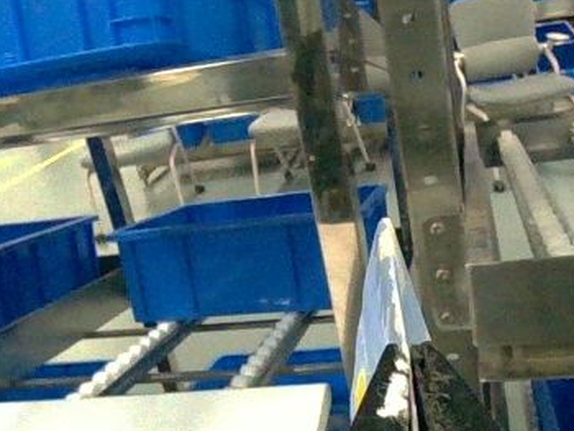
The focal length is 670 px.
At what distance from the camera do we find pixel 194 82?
587 mm

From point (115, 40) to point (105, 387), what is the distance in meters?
0.552

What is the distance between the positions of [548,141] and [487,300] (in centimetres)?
88.6

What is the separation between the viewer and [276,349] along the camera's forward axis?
1.007 m

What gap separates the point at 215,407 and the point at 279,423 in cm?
8.4

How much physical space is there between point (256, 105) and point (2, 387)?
76.1cm

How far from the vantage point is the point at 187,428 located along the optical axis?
2.241 ft

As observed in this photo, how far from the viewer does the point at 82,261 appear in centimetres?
150.7

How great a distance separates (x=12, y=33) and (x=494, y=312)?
0.492 metres

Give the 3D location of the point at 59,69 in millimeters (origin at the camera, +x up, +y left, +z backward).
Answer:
(136, 210, -635)

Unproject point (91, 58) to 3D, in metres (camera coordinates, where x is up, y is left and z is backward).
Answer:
(0.142, 0.176, -0.614)

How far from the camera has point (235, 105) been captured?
593mm

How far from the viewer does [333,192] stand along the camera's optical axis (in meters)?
0.593

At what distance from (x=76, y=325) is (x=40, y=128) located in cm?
75.5

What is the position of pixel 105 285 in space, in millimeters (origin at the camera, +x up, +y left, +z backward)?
(-148, 376, -1418)

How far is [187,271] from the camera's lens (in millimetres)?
1189

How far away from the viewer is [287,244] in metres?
1.133

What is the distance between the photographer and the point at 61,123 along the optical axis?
0.630 m
